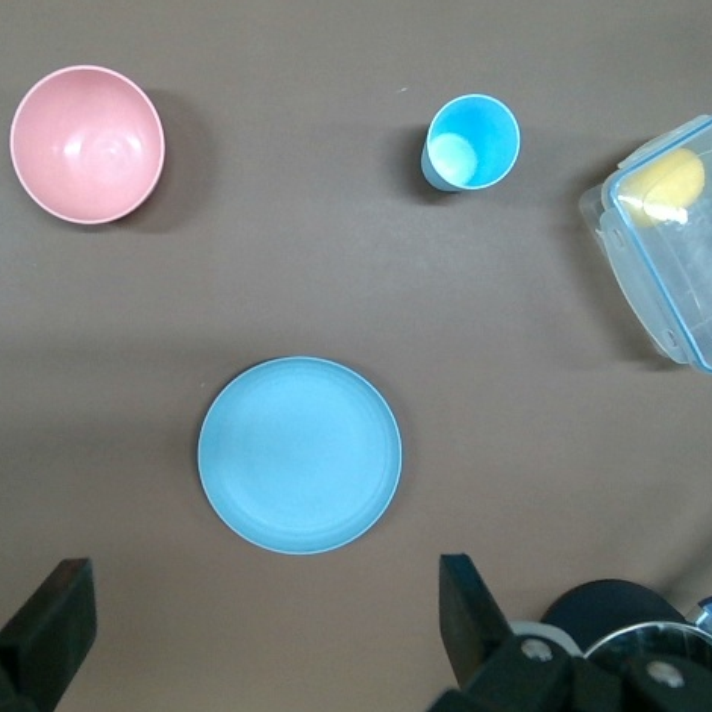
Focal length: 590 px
Would a gripper starting at the left edge of the image have more or less risk of hitting the pale pink plate near x=87, y=129 than one at the right edge? Answer in JSON.
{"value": "more"}
With 12 o'clock as straight ahead, which is closer to the direction of the pale pink plate near x=87, y=129 for a viewer in front of the camera looking back at it: 9 o'clock or 3 o'clock? Answer in JSON.
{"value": "3 o'clock"}
